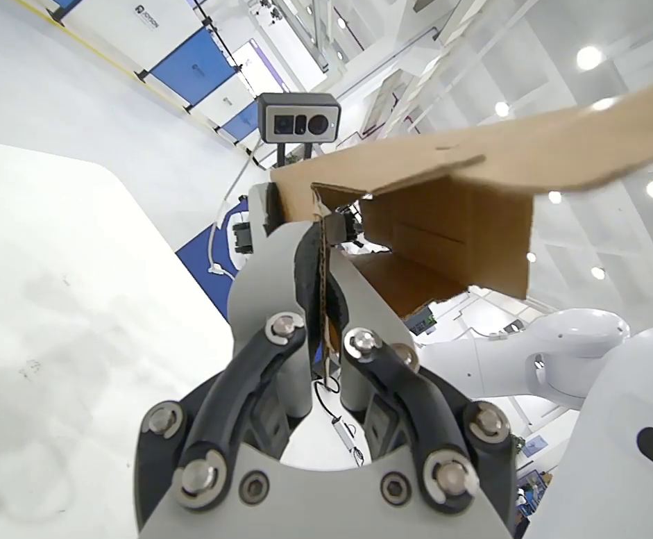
Q: Measure the spot at column 372, row 387 to the spot at column 284, row 328, straight line. Report lengths in millimeters. Tell me briefly.
A: Close to 26 millimeters.
Q: How far into the scene is the spot at column 14, row 126, counting from the camera in millimeters? Tell me briefly.
A: I'd estimate 1467 millimeters.
Q: If you measured from the camera, would the spot at column 284, row 328 or the spot at column 545, row 369 be closer? Tell me briefly.
A: I'd say the spot at column 284, row 328.
Q: What's the distance to the spot at column 372, row 387 from the camera position in millimeters? Tell me briefly.
A: Looks like 80 millimeters.
Q: Answer this for the image: the spot at column 163, row 106 closer to the camera than the spot at column 311, row 449? Yes or no?
A: no
Q: Measure the straight-line distance from the spot at column 163, row 106 to the spot at column 311, row 449. Report lengths in millimeters. Tell me briefly.
A: About 4131 millimeters.
Q: how far away is the spot at column 37, row 254 from the spot at column 545, row 369
Report lengths in millimeters. Tell me briefly.
A: approx 690 millimeters
